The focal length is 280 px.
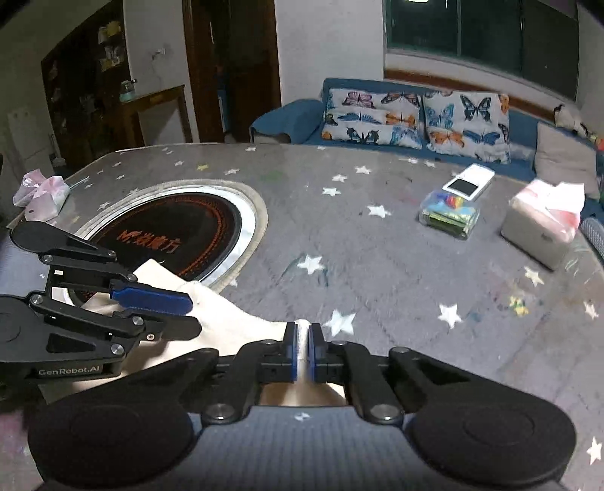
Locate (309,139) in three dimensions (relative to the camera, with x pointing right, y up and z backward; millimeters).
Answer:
(41, 697, -1507)

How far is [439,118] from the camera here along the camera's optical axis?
145.1 cm

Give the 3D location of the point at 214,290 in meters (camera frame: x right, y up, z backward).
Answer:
(-0.076, -0.025, -0.232)

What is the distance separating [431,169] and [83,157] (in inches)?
147.77

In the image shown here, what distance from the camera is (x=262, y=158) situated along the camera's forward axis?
466 millimetres

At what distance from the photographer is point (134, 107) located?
1640 mm

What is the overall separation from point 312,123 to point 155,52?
6.206ft

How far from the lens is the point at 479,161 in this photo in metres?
1.386

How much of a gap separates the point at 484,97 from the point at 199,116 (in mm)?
2339

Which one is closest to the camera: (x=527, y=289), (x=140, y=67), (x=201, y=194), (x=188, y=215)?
(x=527, y=289)

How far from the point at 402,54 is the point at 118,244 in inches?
97.12

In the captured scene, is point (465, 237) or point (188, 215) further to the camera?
point (188, 215)

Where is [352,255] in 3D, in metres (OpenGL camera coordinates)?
(0.046, 0.005, -0.257)

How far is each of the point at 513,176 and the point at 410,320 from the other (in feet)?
5.425

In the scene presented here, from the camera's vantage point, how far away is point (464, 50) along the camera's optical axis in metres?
1.672

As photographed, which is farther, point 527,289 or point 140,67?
point 140,67

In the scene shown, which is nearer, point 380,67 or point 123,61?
point 380,67

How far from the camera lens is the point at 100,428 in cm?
4.0

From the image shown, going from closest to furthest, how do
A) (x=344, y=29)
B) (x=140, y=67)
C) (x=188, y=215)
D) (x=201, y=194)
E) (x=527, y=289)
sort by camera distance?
1. (x=527, y=289)
2. (x=188, y=215)
3. (x=201, y=194)
4. (x=344, y=29)
5. (x=140, y=67)

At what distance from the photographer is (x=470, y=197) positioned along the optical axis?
12.45 inches

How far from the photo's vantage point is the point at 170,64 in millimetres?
1900

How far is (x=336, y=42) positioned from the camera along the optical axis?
1533mm

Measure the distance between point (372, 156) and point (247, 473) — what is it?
1.615 ft
